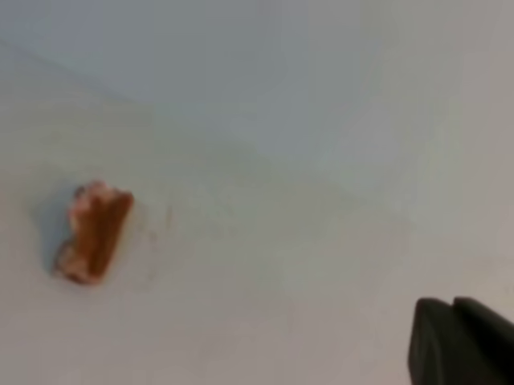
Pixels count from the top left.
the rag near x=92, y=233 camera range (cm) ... 46
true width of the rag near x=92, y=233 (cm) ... 5
